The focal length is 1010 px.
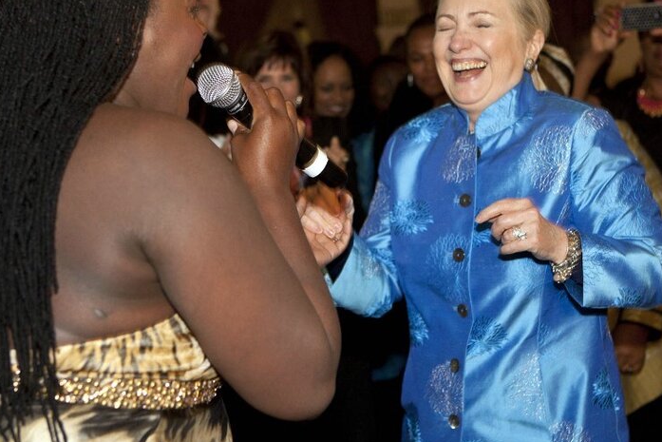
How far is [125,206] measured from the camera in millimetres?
1152

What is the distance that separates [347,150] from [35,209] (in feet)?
8.48

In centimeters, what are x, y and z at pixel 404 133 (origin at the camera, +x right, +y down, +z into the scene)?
(16, -19, 218)

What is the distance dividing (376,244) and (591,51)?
1785 millimetres

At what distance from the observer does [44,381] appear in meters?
1.21

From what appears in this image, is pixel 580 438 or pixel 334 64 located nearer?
pixel 580 438

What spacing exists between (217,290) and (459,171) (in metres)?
0.95

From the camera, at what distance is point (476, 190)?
197cm

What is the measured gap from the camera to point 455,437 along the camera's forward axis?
193cm

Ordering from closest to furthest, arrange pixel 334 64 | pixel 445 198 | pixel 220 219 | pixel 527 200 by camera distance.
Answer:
pixel 220 219, pixel 527 200, pixel 445 198, pixel 334 64

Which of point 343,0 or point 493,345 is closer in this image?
point 493,345

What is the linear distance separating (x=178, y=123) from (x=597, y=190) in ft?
3.12

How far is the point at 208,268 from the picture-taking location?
116cm

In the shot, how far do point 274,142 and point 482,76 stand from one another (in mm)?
764

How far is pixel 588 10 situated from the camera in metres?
9.95

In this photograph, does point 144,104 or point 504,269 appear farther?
point 504,269

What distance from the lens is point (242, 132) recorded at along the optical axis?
1.42 metres

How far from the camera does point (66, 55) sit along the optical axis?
3.97ft

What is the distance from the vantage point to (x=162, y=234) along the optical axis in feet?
3.76

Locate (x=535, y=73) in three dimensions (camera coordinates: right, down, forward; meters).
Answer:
(0.46, -0.33, 2.25)

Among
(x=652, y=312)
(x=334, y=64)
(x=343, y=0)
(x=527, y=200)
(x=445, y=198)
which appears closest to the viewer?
(x=527, y=200)

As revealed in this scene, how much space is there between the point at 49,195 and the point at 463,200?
995mm

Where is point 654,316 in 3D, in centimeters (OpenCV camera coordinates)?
(87, 26, 273)
